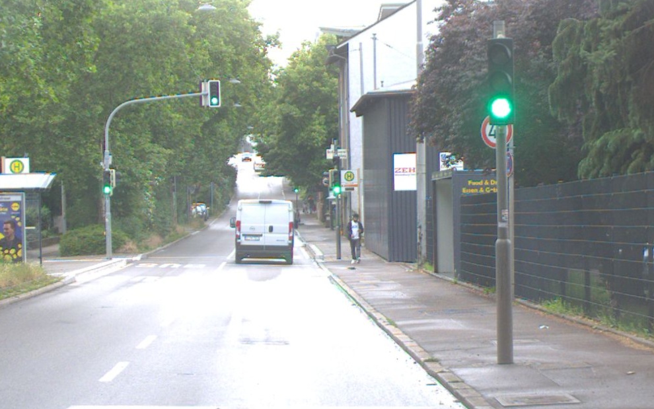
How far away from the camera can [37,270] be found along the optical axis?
163 feet

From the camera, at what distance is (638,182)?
2753 cm

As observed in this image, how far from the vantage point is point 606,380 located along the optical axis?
20133 millimetres

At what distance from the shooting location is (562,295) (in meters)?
35.0

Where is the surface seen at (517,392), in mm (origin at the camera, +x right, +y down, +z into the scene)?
(1602, 1574, 19030)

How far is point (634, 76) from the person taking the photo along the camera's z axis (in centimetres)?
2553

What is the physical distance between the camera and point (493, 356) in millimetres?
24089

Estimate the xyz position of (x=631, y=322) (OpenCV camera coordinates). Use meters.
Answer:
(3.76, 1.45, 27.95)

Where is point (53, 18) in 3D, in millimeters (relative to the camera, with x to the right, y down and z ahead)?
(-5850, -3958, 48459)

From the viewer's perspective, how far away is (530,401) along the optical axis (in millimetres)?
18516

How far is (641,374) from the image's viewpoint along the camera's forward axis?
20.8 meters

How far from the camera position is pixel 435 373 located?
23.0m

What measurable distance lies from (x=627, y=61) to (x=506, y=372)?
501cm
